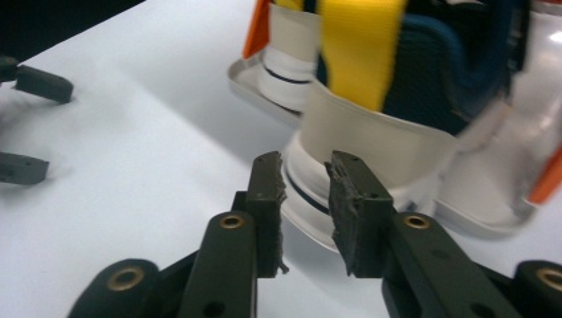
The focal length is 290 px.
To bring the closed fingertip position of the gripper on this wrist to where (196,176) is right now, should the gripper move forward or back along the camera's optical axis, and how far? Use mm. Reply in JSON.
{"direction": "forward", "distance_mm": 92}

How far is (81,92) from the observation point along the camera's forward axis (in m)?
0.286

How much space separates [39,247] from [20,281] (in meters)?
0.021

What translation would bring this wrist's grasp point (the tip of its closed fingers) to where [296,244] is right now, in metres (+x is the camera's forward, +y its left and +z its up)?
(0.054, 0.000, -0.043)

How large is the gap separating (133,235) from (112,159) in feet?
0.243

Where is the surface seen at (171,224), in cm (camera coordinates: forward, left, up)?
(18.4, 7.0, -4.2)

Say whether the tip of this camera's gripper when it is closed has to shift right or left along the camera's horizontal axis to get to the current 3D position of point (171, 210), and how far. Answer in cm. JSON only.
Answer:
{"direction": "left", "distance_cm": 8.1}

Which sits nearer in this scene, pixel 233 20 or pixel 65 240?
pixel 65 240

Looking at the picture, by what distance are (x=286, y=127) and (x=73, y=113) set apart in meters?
0.203

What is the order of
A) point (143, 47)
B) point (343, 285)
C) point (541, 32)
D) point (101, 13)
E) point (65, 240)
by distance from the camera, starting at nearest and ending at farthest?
point (343, 285)
point (65, 240)
point (541, 32)
point (143, 47)
point (101, 13)

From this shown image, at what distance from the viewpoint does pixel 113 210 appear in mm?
195

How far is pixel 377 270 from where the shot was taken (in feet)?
0.254

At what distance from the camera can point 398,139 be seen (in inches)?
4.62

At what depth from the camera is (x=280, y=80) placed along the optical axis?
21.2 centimetres

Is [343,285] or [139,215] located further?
[139,215]

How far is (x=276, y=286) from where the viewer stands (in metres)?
0.154

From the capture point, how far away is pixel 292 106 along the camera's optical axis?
0.215 meters

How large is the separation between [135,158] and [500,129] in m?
0.267

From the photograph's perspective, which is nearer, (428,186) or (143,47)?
(428,186)

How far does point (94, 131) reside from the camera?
24.7cm

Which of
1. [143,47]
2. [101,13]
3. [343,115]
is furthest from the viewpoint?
[101,13]

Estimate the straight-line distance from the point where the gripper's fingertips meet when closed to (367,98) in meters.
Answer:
0.039

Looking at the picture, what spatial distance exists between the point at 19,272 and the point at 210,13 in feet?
1.035

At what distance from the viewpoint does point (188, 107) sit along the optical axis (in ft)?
0.823

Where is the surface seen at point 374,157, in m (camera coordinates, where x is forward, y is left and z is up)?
(0.104, -0.034, 0.001)

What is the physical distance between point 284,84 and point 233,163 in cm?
6.9

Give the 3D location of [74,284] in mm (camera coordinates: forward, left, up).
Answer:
(167, 120, -74)
